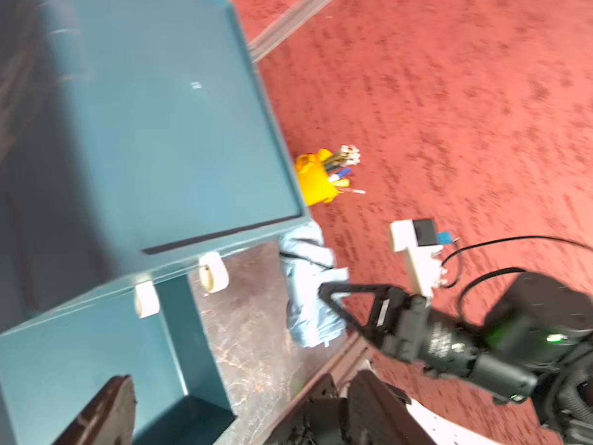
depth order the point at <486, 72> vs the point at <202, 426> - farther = point at <486, 72>
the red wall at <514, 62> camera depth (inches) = 26.5
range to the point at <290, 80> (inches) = 34.6
